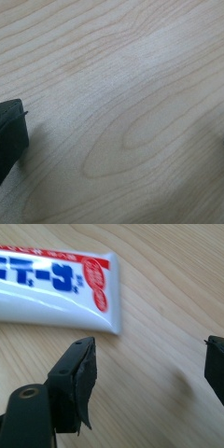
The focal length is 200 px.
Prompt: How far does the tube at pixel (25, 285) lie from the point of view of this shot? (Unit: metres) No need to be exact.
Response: 0.11 meters

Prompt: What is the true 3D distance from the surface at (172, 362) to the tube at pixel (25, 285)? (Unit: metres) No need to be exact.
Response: 0.09 meters

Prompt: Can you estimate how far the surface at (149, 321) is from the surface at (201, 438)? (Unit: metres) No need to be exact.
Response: 0.08 meters

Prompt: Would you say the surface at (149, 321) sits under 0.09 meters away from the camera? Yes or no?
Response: No

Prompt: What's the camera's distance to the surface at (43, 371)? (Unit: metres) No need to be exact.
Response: 0.12 meters

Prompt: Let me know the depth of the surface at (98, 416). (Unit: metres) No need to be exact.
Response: 0.11 meters

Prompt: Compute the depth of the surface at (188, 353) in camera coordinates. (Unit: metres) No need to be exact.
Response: 0.12 meters

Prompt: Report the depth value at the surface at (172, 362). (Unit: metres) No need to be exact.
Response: 0.12 meters

